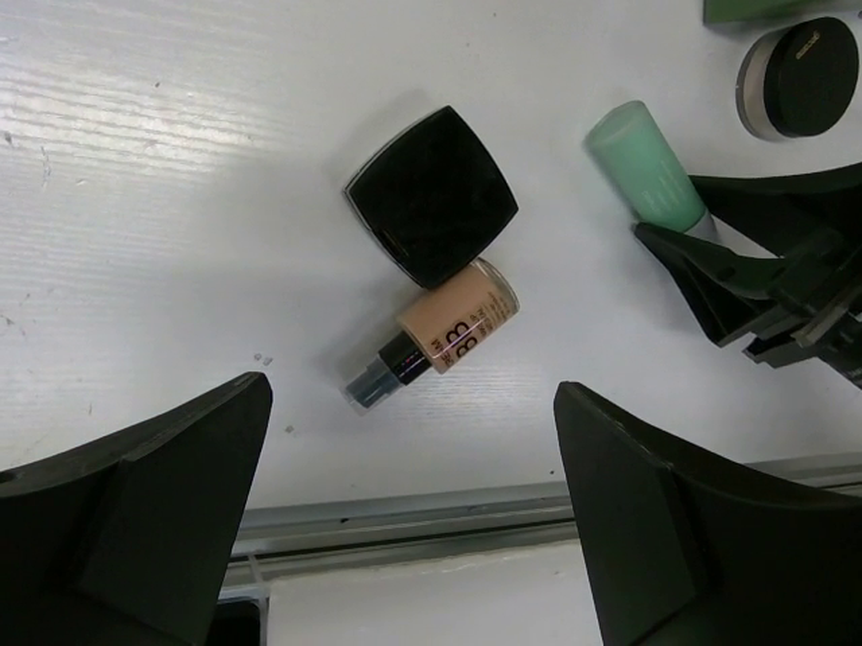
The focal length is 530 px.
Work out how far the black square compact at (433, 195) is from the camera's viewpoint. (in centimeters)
The range from the camera to the black square compact at (433, 195) is 24.5 centimeters.
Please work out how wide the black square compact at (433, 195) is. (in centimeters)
For the black square compact at (433, 195), the width is 6.6 centimeters.
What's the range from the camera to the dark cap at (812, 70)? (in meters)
The estimated depth of the dark cap at (812, 70) from the camera is 0.291 meters.
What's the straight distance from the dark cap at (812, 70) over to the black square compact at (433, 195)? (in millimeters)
The distance separating the dark cap at (812, 70) and the black square compact at (433, 195) is roughly 231 millimeters.
